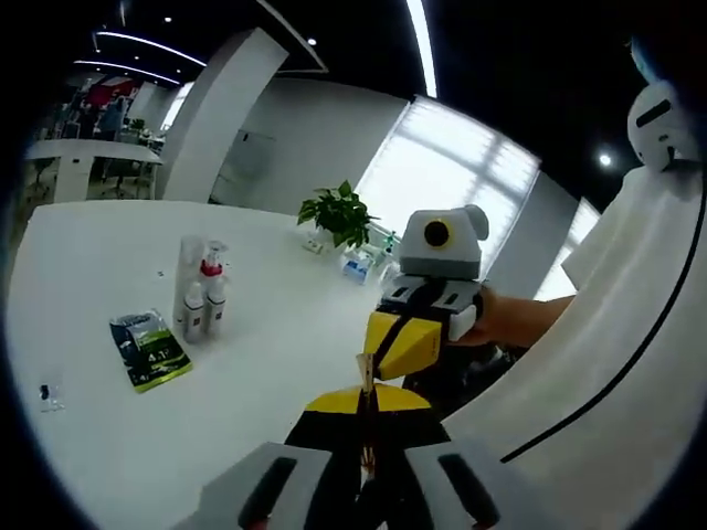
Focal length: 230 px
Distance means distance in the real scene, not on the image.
Measure pixel (523, 251) to pixel (561, 289), straight line. approximately 0.73 metres
Give the depth of pixel (301, 261) relative to the camera. approximately 0.92 metres
Give me the range from the camera to pixel (251, 175). approximately 2.77 metres
Do you think pixel (561, 289) or pixel (268, 197) is closer to the camera? pixel (561, 289)
